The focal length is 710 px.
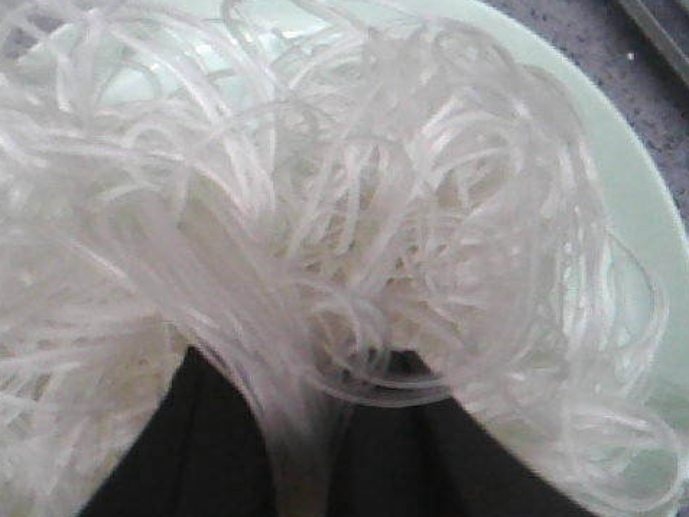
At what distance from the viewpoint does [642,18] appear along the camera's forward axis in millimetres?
196

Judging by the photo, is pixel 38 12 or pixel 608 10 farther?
pixel 608 10

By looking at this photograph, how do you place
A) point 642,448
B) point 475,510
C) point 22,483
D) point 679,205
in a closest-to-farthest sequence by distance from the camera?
point 475,510
point 22,483
point 642,448
point 679,205

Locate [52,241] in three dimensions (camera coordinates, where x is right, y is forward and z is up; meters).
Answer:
(-0.054, 0.128, 0.003)

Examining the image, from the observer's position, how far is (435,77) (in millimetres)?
149

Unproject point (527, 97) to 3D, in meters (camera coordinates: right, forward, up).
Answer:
(0.039, 0.153, 0.034)

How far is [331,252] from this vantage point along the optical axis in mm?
129

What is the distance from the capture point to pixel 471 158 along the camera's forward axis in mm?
139

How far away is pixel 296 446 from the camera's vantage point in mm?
101

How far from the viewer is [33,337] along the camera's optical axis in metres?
0.128

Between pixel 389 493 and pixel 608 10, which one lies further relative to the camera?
pixel 608 10

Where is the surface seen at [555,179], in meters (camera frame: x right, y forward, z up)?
(0.044, 0.150, 0.016)

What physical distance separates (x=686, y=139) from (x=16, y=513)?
19.0 centimetres

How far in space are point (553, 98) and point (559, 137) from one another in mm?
13

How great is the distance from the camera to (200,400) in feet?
0.316

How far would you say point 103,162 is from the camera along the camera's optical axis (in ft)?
0.432

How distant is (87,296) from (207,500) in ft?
0.199

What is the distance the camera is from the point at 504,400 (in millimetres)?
139

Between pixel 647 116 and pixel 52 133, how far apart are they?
159 mm

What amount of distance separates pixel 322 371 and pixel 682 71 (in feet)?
0.462

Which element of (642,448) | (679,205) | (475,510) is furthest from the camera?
(679,205)

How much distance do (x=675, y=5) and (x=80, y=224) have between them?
0.159 metres

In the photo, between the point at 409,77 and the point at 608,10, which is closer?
the point at 409,77
